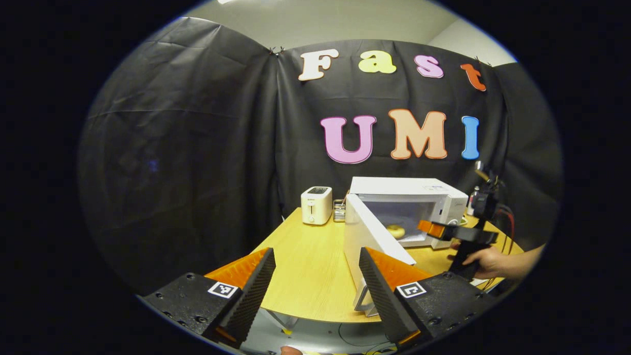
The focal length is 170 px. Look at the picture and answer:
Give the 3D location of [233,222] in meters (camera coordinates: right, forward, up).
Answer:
(-0.389, 0.683, -0.240)

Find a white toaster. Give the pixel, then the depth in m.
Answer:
(316, 205), 0.752 m

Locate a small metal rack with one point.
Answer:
[339,210]

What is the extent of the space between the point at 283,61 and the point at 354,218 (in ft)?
4.319

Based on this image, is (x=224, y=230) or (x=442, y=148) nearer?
(x=224, y=230)

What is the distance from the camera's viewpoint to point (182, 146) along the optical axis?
1.485ft

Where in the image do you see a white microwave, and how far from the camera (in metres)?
(408, 200), 0.458 metres

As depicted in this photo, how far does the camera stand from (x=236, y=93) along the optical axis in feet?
2.230

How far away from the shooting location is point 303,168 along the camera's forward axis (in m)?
1.036

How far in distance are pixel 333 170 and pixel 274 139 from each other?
452 millimetres

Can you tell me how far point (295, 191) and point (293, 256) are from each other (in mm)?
597

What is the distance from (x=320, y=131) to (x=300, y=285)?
89.1cm

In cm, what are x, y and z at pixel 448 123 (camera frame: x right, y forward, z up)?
(78.9, 68.2, 36.8)

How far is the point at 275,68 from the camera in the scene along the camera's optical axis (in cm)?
97.2

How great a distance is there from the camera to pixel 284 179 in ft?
3.509

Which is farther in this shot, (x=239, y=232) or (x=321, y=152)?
(x=321, y=152)

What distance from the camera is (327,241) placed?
0.635 metres

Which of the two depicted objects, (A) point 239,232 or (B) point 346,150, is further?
(B) point 346,150

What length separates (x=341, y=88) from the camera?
33.99 inches

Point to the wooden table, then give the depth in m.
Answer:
(308,262), 0.497 m

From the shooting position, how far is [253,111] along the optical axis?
0.834 m
